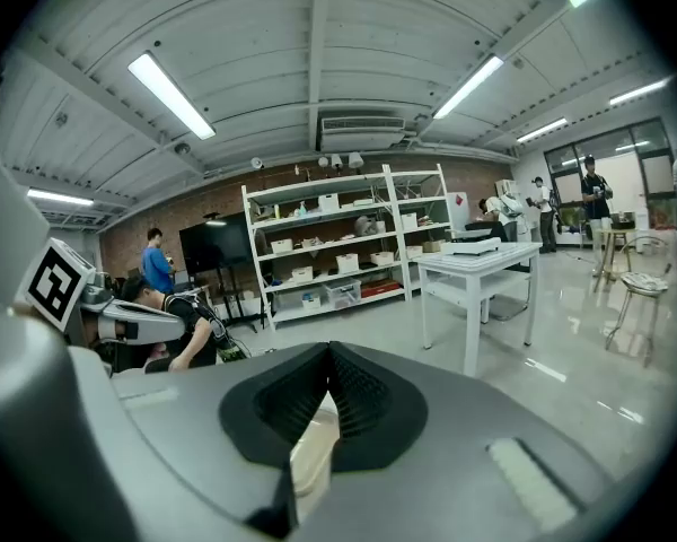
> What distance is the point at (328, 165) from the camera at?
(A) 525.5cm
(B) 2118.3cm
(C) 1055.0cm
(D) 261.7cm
(D)
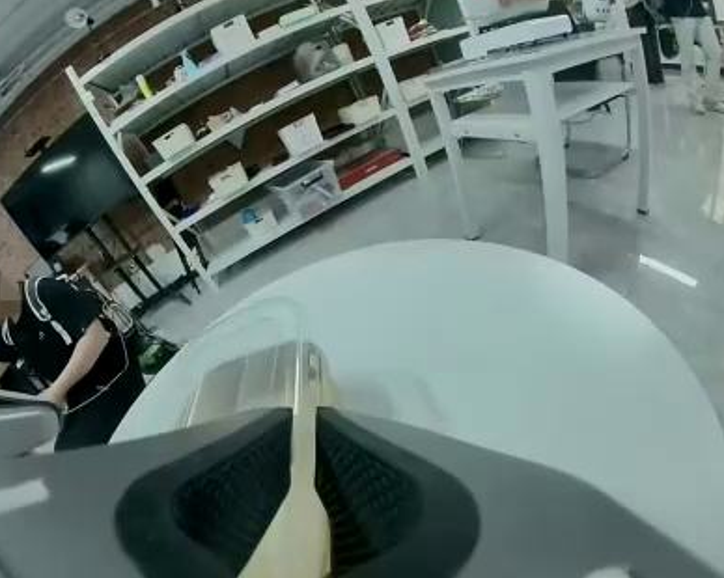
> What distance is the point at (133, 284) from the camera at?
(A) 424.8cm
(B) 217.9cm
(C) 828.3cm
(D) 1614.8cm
(B)
